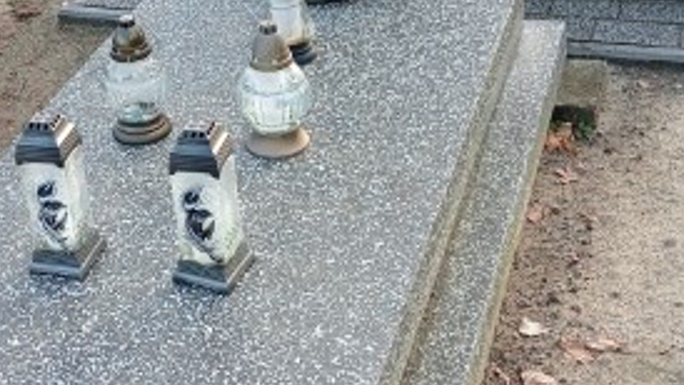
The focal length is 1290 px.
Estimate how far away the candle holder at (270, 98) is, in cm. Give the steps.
Edges: (268, 20), (268, 159)
Physical size ≈ 23.7 cm
Apparent size = 159 - 20 = 139 px
Depth = focal length × physical size / apparent size = 1290 × 23.7 / 139 = 219.9 cm
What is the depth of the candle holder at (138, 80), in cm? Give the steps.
Edges: (124, 14), (144, 146)
Physical size ≈ 23.6 cm
Apparent size = √((144 - 124)² + (146 - 14)²) = 134 px
Depth = focal length × physical size / apparent size = 1290 × 23.6 / 134 = 227.2 cm
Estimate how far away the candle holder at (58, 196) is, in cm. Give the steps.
Edges: (46, 111), (69, 280)
Physical size ≈ 25.7 cm
Apparent size = √((69 - 46)² + (280 - 111)²) = 171 px
Depth = focal length × physical size / apparent size = 1290 × 25.7 / 171 = 193.9 cm
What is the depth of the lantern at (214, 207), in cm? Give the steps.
Edges: (206, 122), (213, 293)
Physical size ≈ 24.7 cm
Apparent size = √((213 - 206)² + (293 - 122)²) = 171 px
Depth = focal length × physical size / apparent size = 1290 × 24.7 / 171 = 186.3 cm
